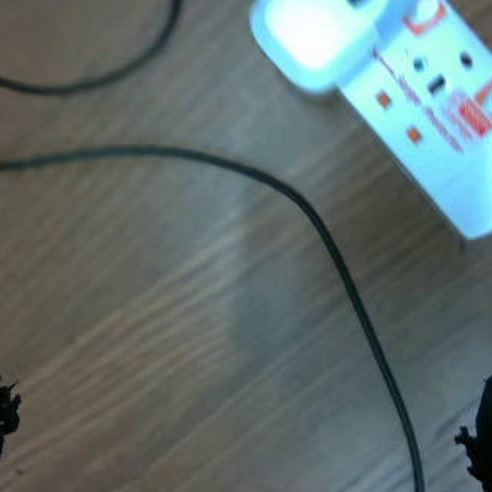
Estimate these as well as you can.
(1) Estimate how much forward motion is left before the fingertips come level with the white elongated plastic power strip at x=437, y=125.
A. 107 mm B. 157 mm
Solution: B
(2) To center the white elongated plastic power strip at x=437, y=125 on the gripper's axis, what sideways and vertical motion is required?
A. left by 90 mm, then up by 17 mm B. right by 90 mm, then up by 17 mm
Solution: B
